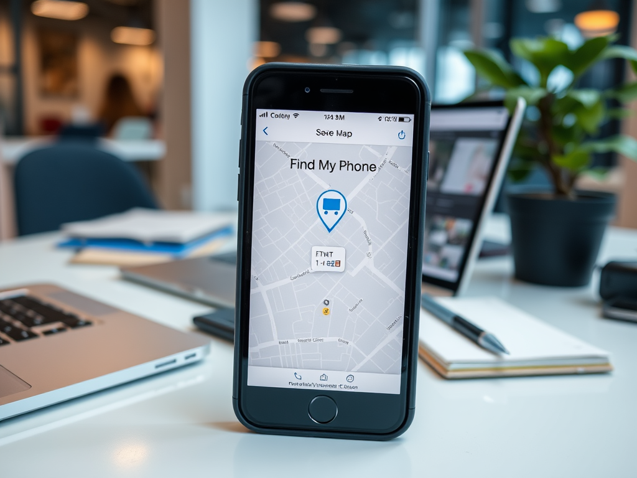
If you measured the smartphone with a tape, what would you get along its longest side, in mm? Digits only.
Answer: 147
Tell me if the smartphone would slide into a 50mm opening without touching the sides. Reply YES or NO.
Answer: NO
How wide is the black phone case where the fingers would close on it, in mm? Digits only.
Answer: 72
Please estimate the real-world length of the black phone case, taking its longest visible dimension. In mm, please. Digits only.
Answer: 145
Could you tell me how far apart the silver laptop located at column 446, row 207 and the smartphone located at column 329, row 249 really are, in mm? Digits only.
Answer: 212
